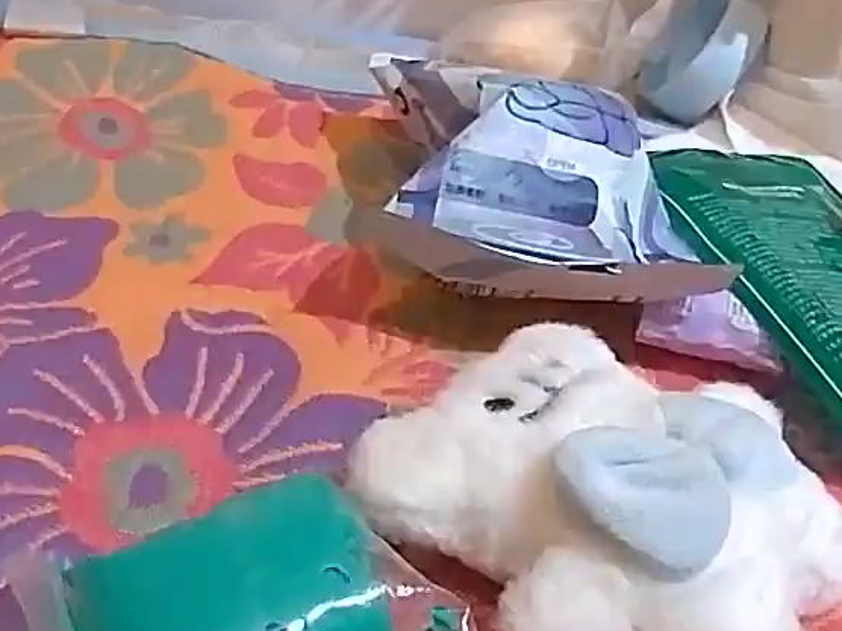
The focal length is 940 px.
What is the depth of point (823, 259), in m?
0.27
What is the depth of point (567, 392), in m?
0.18
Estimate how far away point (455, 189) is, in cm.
21.8
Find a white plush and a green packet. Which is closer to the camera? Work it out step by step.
White plush: at (476, 474), depth ≈ 16.6 cm
Green packet: at (829, 297), depth ≈ 24.7 cm
Compare the depths: 16.6 < 24.7
Closer to the camera: white plush
